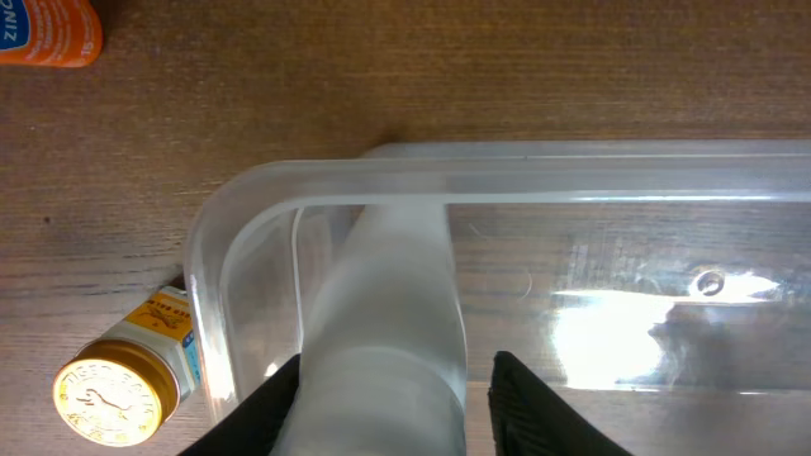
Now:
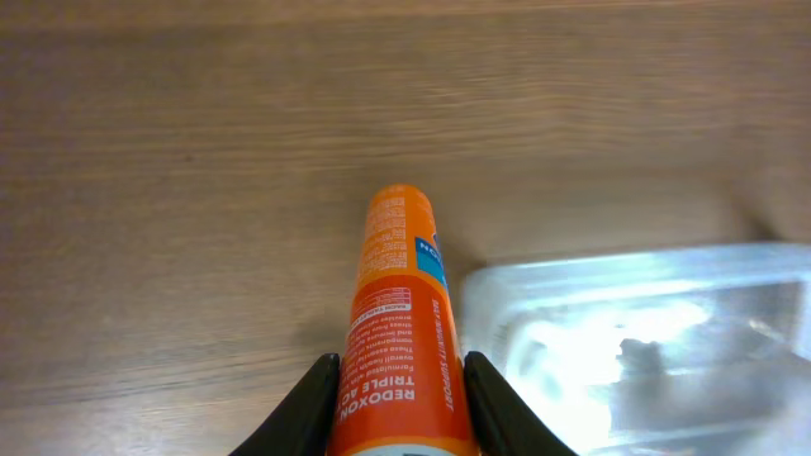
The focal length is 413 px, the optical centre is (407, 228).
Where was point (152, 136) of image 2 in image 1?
out of view
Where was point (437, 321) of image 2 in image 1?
moved
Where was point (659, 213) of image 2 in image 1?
out of view
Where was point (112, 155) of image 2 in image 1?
out of view
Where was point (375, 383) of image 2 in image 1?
moved
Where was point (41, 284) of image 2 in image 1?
out of view
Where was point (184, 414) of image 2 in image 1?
out of view
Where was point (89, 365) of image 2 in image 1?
out of view
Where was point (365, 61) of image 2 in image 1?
out of view
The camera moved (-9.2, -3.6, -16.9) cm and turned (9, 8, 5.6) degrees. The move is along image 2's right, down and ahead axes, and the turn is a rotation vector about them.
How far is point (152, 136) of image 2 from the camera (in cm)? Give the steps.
Match in image 1: out of view, so can't triangulate
Estimated depth ≈ 28.6 cm
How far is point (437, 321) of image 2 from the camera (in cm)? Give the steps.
Match in image 1: it moved, so can't triangulate
Estimated depth ≈ 9.2 cm
